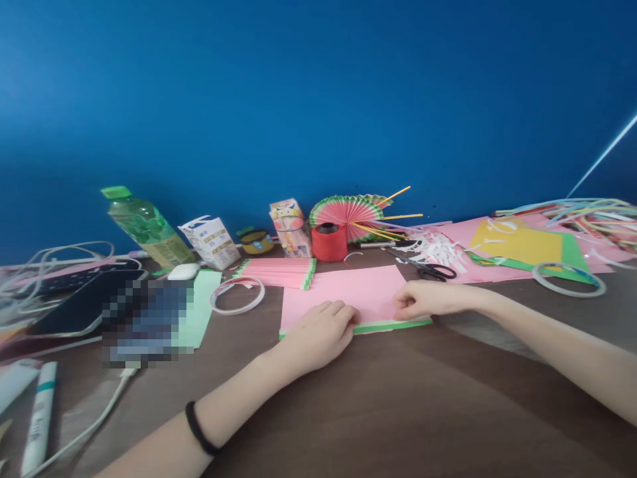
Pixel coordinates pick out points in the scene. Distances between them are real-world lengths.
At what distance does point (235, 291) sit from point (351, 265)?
0.702 ft

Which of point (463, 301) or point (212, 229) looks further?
point (212, 229)

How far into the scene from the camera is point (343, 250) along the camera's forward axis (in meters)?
0.417

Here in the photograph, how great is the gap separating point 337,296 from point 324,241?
0.425ft

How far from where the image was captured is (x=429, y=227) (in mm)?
502

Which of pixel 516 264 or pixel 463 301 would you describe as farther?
pixel 516 264

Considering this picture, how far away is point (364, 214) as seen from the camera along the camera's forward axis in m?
0.397

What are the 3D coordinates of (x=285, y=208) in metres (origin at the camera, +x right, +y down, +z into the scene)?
(-0.067, -0.081, 0.438)

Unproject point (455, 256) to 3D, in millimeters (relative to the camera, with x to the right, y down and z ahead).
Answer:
(268, 46, 397)

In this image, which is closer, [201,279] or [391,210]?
[201,279]

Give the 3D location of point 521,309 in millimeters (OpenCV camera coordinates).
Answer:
(210, 97, 204)

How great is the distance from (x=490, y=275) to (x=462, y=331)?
0.511 ft

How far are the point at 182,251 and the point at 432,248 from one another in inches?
19.89

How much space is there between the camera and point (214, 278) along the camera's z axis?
40.6 cm

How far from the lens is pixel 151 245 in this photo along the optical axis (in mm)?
399

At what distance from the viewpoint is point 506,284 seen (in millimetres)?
332

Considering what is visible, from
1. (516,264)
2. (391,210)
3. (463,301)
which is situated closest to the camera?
(463,301)

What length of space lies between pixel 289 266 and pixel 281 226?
0.111 meters

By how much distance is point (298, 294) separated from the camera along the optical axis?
0.354 meters

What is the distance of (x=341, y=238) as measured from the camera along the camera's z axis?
0.398 meters

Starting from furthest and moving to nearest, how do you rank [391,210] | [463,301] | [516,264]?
[391,210] > [516,264] > [463,301]

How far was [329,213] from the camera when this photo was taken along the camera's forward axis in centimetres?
40.7

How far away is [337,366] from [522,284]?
342mm
